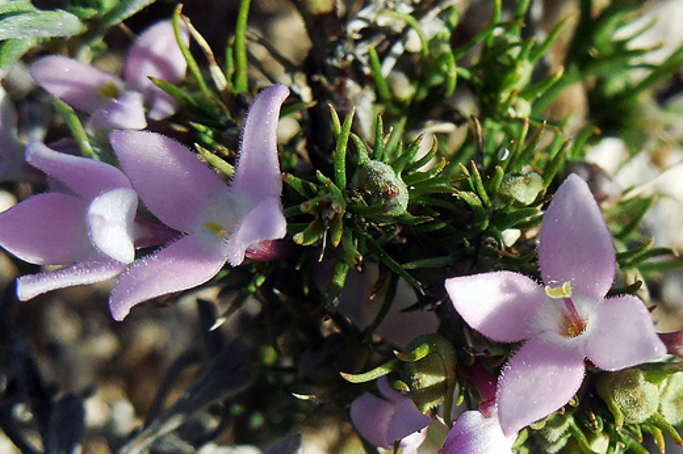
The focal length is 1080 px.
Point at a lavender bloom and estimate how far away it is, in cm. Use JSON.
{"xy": [558, 311], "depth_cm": 5.9}
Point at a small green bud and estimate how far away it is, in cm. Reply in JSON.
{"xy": [430, 371], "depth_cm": 5.9}
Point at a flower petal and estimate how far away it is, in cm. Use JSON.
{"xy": [577, 242], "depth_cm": 5.6}
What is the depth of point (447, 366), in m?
0.060
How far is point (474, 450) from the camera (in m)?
0.058
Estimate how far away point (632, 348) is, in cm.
5.4
